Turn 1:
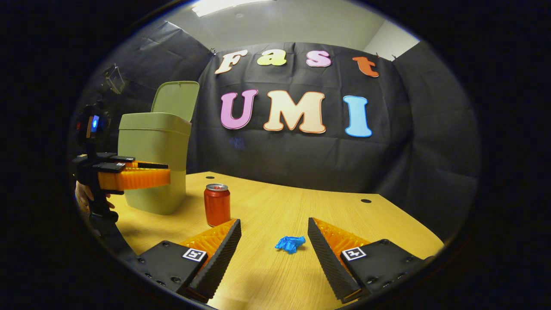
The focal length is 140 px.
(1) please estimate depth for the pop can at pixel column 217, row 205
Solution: Approximately 27.1 cm.
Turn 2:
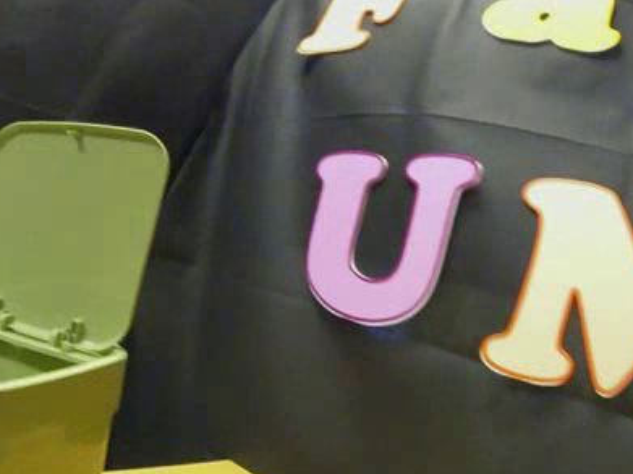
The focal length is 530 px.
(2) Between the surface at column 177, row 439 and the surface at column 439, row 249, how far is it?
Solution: 80.1 cm or so.
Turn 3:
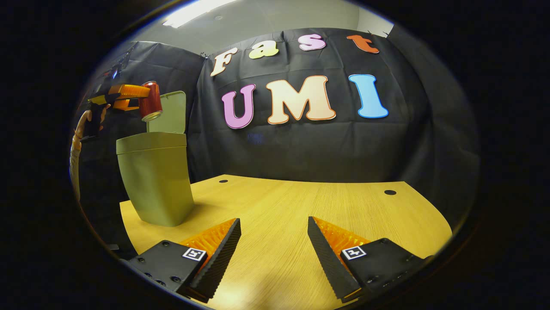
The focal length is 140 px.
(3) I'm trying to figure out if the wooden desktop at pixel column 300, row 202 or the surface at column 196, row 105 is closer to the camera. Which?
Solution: the wooden desktop at pixel column 300, row 202
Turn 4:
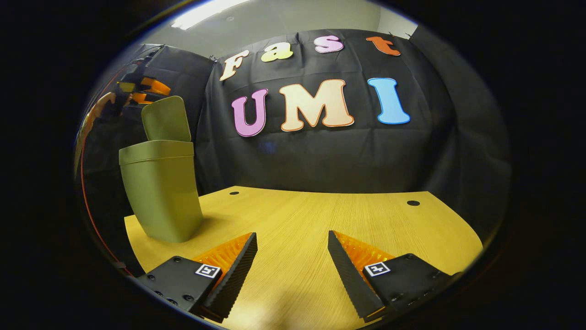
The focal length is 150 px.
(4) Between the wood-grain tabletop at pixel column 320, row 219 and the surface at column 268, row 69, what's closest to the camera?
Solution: The wood-grain tabletop at pixel column 320, row 219 is nearer.
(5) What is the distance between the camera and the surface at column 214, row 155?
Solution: 106.5 cm or so.
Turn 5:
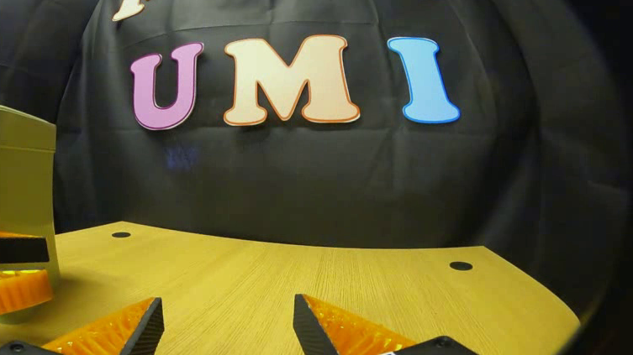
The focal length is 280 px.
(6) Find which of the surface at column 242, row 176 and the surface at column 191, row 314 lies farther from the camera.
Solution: the surface at column 242, row 176
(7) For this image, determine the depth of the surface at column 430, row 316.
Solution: 31.7 cm, roughly.
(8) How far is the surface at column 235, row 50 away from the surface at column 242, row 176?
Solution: Straight line: 44.1 cm.
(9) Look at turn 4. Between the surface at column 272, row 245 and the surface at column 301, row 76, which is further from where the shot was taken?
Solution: The surface at column 301, row 76 is further.
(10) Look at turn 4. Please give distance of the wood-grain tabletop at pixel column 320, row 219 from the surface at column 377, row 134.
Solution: I'd say 48.8 cm.
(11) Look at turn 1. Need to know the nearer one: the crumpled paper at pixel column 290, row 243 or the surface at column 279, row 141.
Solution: The closer one is the crumpled paper at pixel column 290, row 243.
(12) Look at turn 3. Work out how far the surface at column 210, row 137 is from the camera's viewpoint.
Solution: Maybe 103.2 cm.
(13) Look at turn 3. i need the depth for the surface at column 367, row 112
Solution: Approximately 51.7 cm.
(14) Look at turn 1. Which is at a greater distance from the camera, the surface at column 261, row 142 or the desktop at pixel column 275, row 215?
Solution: That would be the surface at column 261, row 142.
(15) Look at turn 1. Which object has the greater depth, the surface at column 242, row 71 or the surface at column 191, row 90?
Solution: I'd go with the surface at column 242, row 71.
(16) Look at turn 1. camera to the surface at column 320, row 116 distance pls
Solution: Roughly 72.5 cm from the viewpoint.
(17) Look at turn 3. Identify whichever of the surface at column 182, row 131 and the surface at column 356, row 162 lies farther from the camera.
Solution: The surface at column 356, row 162 is the farther one.
